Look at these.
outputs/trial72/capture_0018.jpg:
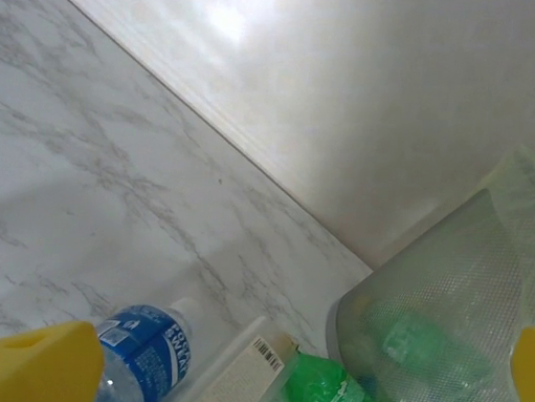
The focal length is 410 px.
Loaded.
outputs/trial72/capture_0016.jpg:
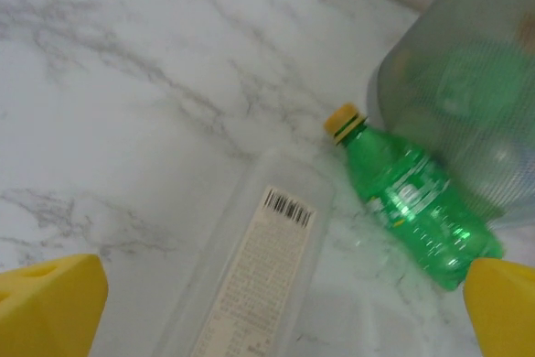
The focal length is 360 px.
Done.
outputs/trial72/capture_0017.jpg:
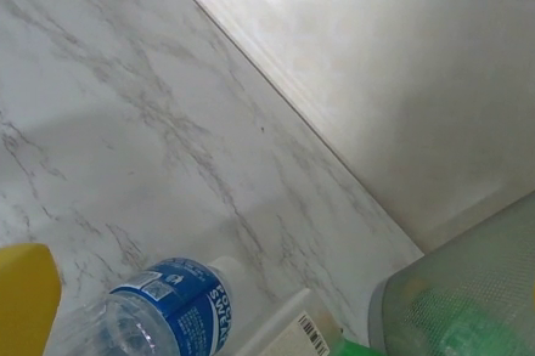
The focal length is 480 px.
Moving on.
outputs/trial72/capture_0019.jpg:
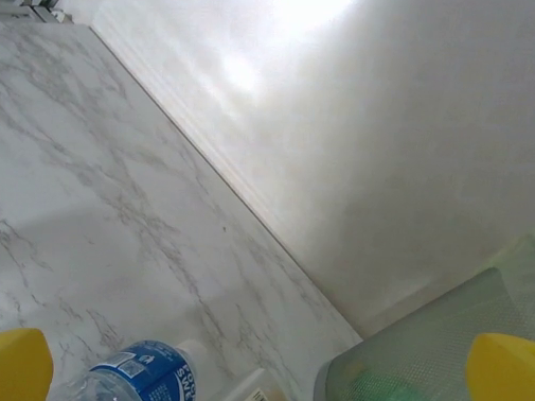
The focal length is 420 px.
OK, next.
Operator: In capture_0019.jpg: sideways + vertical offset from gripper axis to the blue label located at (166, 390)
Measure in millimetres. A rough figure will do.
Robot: 57 mm left; 142 mm down
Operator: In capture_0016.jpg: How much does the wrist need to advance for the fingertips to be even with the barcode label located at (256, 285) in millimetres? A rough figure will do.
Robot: 53 mm
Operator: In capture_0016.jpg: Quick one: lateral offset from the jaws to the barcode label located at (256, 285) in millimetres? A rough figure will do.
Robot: 14 mm left
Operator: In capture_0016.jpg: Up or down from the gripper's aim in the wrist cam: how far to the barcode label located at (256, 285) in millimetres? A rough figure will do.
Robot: 64 mm down
